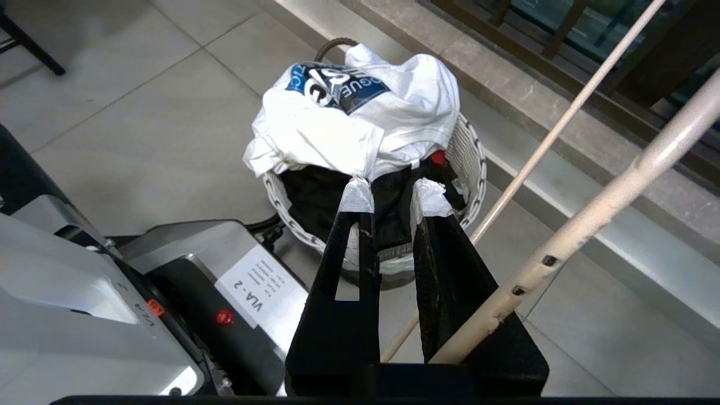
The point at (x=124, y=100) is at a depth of 1037 mm.
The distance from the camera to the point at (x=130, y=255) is 607 mm.
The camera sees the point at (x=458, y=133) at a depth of 652 mm.
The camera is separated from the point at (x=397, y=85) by 569 mm.
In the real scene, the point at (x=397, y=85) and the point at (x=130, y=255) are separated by 523 mm, point to point.
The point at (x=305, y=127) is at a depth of 547 mm.
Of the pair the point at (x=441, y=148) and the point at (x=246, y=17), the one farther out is the point at (x=246, y=17).
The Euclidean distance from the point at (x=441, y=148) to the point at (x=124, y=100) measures 937 mm.
